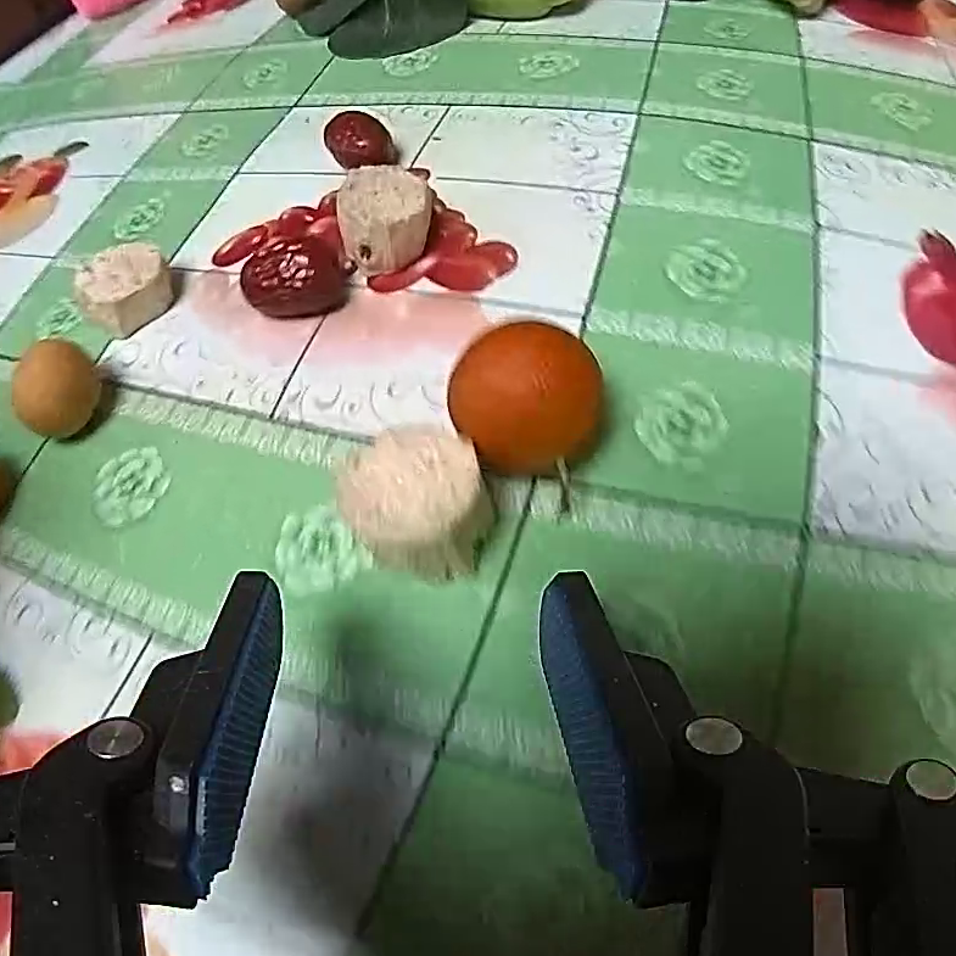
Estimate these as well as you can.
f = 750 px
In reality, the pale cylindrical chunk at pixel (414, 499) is 2.7 cm wide.
